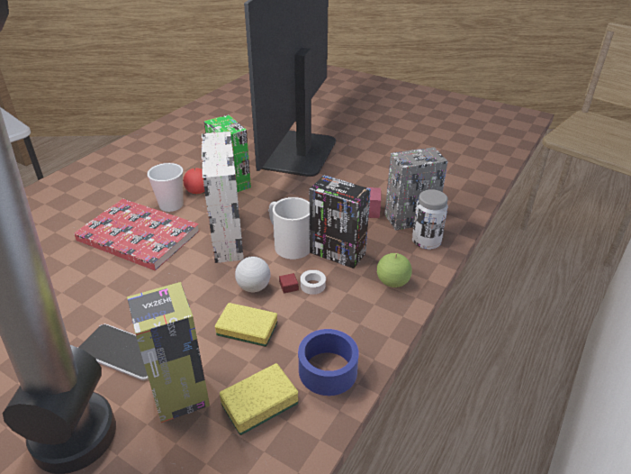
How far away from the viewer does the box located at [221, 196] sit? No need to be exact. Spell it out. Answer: one hundred one centimetres
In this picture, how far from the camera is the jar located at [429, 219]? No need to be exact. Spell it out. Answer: one hundred eight centimetres
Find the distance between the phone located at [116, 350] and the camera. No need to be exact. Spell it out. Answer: ninety-one centimetres
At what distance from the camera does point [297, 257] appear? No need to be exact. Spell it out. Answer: one hundred eleven centimetres
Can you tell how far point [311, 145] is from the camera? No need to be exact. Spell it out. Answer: one hundred forty-eight centimetres
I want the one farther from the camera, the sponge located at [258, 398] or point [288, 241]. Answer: point [288, 241]
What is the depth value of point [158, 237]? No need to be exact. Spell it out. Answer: one hundred thirteen centimetres
